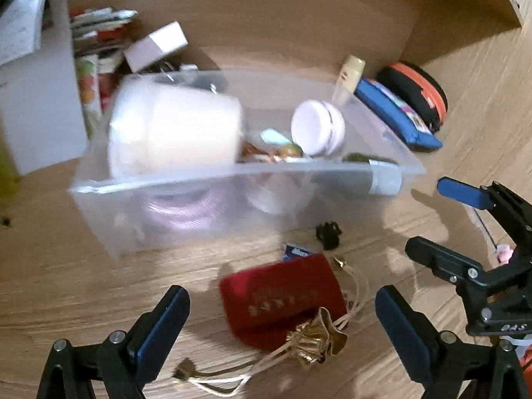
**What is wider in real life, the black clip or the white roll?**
the white roll

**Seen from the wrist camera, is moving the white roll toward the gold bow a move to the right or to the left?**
right

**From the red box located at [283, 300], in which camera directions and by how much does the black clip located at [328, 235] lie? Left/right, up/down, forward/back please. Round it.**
1 in to the right, then 1 in up, then 2 in forward

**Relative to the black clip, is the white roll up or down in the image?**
up

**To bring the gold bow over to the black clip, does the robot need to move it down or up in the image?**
up

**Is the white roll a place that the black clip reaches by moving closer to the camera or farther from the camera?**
closer

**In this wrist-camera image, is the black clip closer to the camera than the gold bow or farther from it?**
farther

